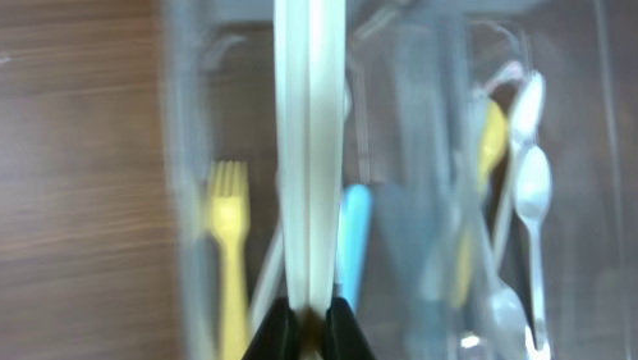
Less than 0.1 m between the lens and the point at [85, 156]?
A: Yes
B: No
Answer:
B
How far off is the point at [4, 250] from whoever took this picture?
A: 0.402 m
B: 0.258 m
Answer:
B
the depth at the point at [463, 305]?
A: 0.325 m
B: 0.101 m
C: 0.182 m
Answer:
A
Which sits in front relative to the camera, the point at [5, 31] or the point at [476, 94]?
A: the point at [5, 31]
B: the point at [476, 94]
Answer:
A
